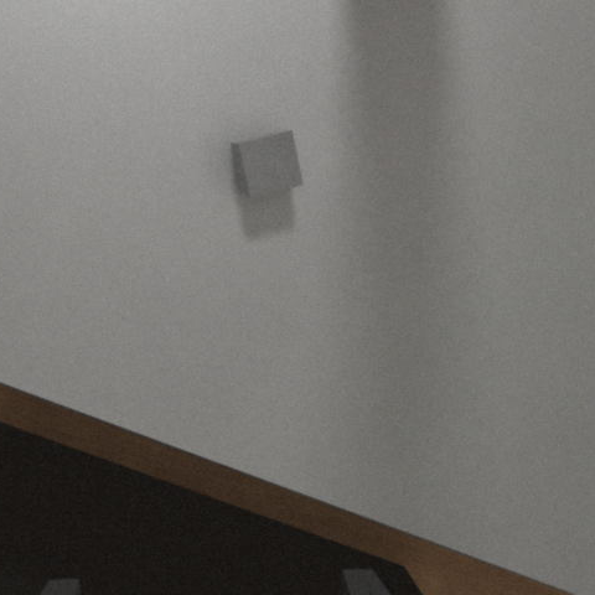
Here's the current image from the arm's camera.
Question: How far is the block laterally from where the fingertips are? Tell me briefly.
Answer: About 1.3 in right, I think.

Question: To point the jaws dead-on at the surface at x=339, y=62, how much should they move horizontally and vertically in the end effector's frame? Reply in plain English.
Answer: 2.8 in right and 2.0 in up to line up with the surface at x=339, y=62.

Question: If the gripper moves 9 in in the direction it points, is it still short of the surface at x=339, y=62, or not? Reply YES or NO.
Answer: YES

Question: Tell me how much farther the gripper must advance to line up with the block. Tell me briefly.
Answer: Estimated 10.7 in.

